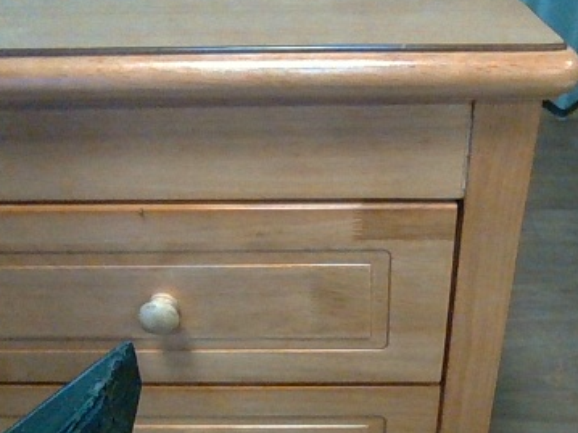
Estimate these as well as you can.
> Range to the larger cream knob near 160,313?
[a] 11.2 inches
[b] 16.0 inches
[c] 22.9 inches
b
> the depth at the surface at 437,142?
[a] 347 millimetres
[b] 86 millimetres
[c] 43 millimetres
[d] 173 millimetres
a
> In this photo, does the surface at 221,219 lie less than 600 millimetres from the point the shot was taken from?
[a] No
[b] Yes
b
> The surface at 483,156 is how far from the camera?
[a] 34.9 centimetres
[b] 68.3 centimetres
a
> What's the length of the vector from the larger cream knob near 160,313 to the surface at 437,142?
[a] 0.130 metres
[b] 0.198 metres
b
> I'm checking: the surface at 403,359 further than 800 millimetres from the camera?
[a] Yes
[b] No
b
